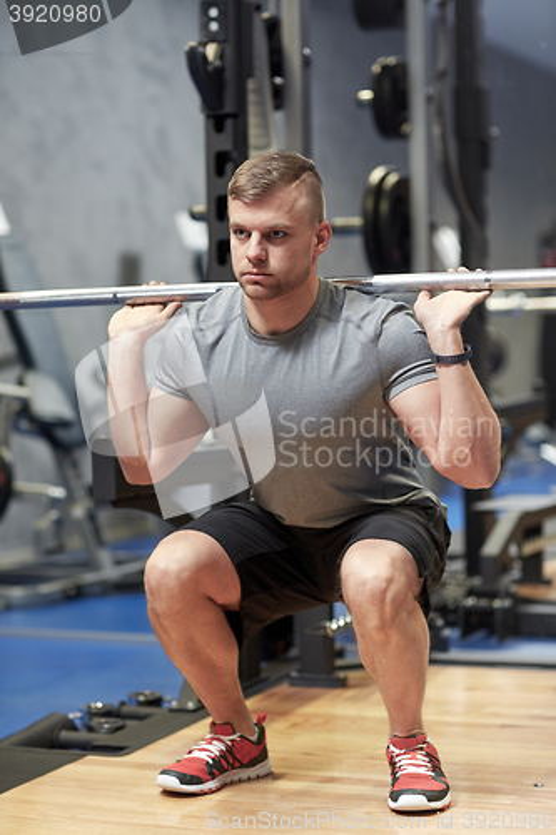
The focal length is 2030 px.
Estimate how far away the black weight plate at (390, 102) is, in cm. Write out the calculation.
Endpoints: (388, 57), (391, 138)
Actual size ≈ 31.1 cm
Size in pixels = √((391 - 388)² + (138 - 57)²) = 81 px
Distance = focal length × actual size / size in pixels = 2030 × 31.1 / 81 = 779.4 cm
